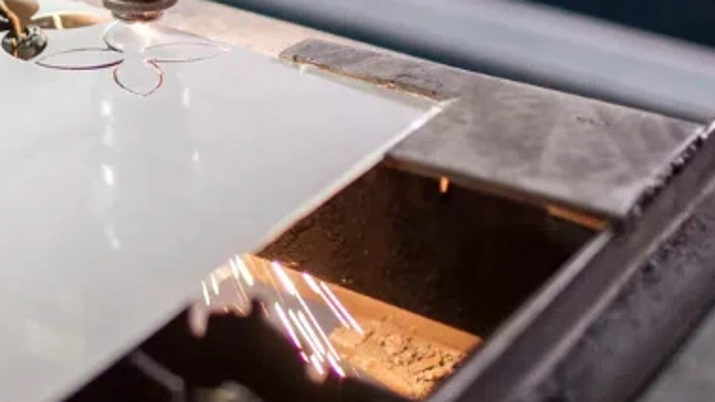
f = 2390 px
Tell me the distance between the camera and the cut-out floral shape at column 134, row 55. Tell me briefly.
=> About 1.20 m.
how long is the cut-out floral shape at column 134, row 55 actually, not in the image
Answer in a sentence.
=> It's about 0.09 m long.
